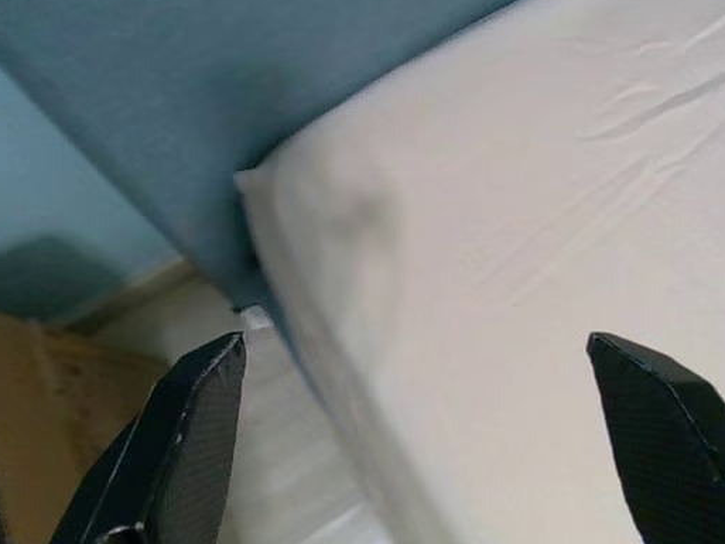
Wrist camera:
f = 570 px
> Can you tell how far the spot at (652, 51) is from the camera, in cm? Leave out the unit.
44.9
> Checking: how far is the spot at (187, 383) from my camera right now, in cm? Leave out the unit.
8.7
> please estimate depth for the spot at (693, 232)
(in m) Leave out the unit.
0.398
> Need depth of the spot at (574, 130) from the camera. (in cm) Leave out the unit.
42.5
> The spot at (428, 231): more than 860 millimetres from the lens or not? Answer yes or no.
no
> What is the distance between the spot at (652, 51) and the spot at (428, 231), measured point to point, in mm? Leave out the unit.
241
